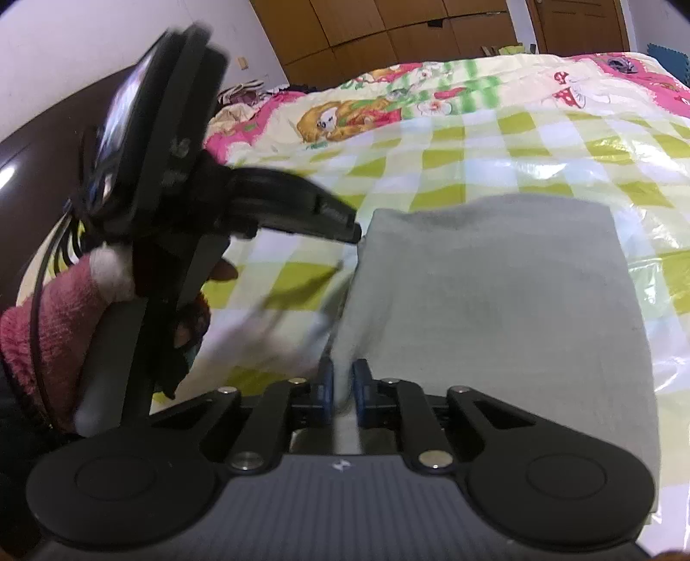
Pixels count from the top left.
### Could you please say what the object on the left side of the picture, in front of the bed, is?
It is a black handheld gripper device, held by a person's hand.

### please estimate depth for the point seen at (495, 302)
about 175 mm

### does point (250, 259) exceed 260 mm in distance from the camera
yes

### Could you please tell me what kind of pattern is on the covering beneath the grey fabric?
The covering has a checked pattern in white and yellow-green.

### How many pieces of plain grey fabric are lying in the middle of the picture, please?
There is one piece of plain grey fabric.

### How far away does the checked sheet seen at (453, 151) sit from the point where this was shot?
about 369 mm

